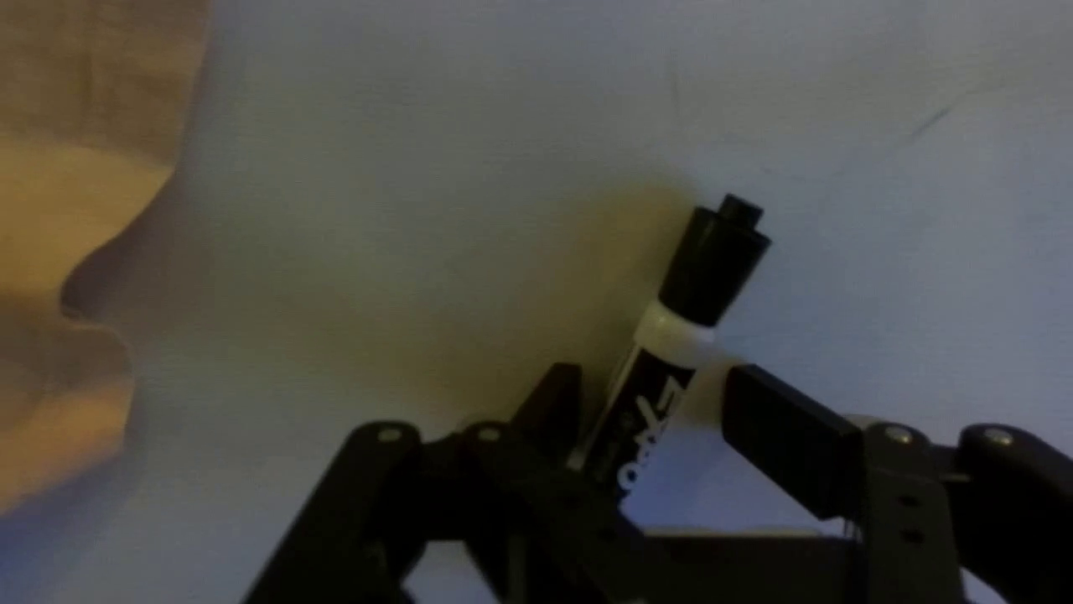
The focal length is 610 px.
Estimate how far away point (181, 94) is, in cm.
13.4
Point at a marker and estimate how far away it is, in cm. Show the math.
Position in the image: (724, 246)
Edge pixels: (638, 327), (703, 362)
Apparent span = √((703 − 638)² + (362 − 327)²) = 74 px
Physical span ≈ 1.8 cm
Distance = focal length × physical span ÷ apparent span = 610 × 1.8 ÷ 74 = 14.8 cm
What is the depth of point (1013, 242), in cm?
15.2
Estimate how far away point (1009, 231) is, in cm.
15.1
